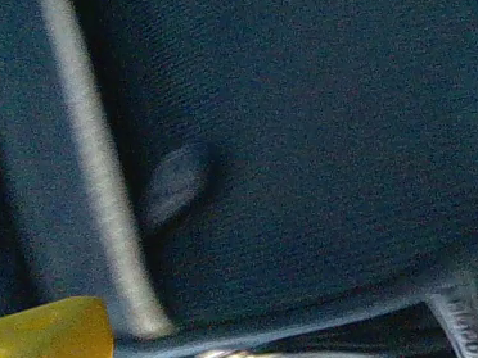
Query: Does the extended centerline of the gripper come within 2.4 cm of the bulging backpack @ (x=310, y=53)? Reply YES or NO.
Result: NO
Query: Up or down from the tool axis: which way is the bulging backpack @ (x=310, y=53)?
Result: up
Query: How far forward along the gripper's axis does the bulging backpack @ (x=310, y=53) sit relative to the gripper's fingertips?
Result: ~0.033 m
